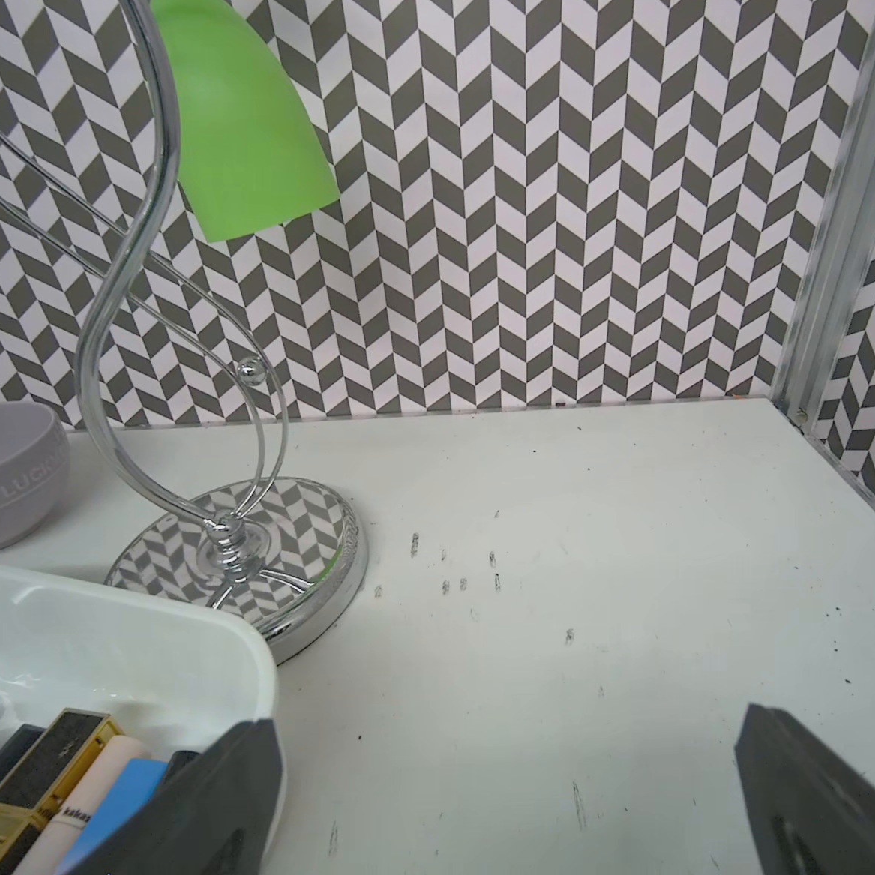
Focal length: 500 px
[request] Advance the TCP 0.034 metres along its approach direction: would it remain short of the lipsticks seen at column 31, row 793? Reply YES or NO.
[reply] YES
[request] State whether the green cup seen at column 241, row 116 appears left or right of the gripper.
[reply] left
[request] To get my fingers lined up with the lipsticks seen at column 31, row 793, which way and how far do I move sideways in m?
[reply] left: 0.178 metres
[request] Euclidean distance, fingertips → the box seen at column 31, row 576 in m?
[reply] 0.247 metres
[request] Please estimate how far the green cup seen at column 241, row 116 lies ahead of the gripper tips along its pointing axis. [m]
[reply] 0.251 metres
